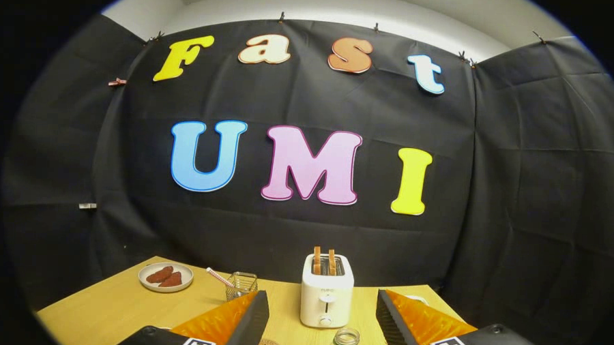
Input: Estimate how far from the lens the white toaster at (327, 299) is.
Output: I'd say 42.2 centimetres.
Input: depth from camera for the spot at pixel (310, 209)
Output: Its depth is about 78.3 centimetres.
Input: What is the distance between the camera and the spot at pixel (371, 211)?
Output: Maybe 78.9 centimetres.
